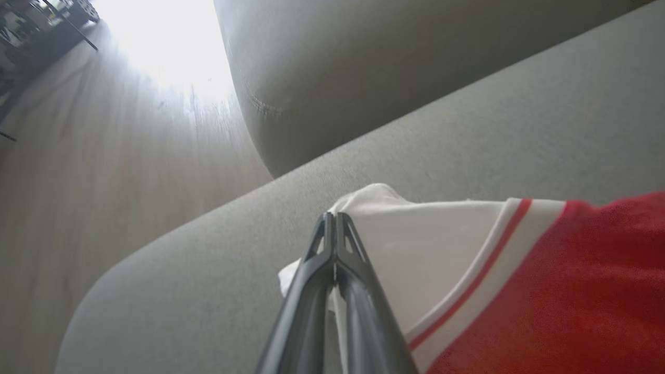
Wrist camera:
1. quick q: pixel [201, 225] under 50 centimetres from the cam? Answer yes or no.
Yes
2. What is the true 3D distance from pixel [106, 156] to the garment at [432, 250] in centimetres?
126
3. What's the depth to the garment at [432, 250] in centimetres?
14
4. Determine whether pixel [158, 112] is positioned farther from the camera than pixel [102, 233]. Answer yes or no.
Yes
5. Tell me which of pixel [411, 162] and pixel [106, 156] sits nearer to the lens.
pixel [411, 162]
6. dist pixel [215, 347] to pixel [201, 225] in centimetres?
10
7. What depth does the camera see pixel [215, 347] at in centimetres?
15
